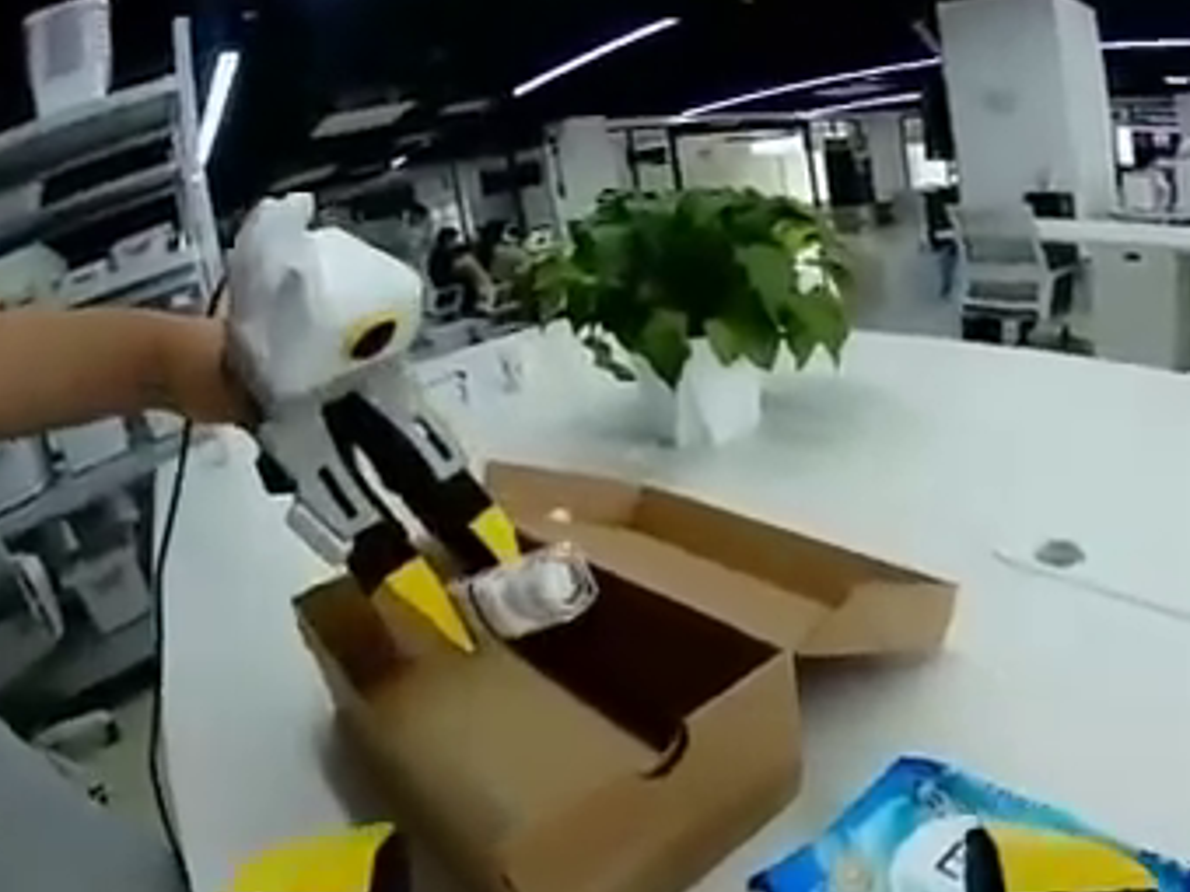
The real-world width of the potted plant is close to 28 centimeters.
Depth comparison of the box at column 579, row 841 and the potted plant: the farther is the potted plant.
The real-world distance between the potted plant at column 687, row 292 and the box at column 579, row 841 is approximately 59 centimeters.
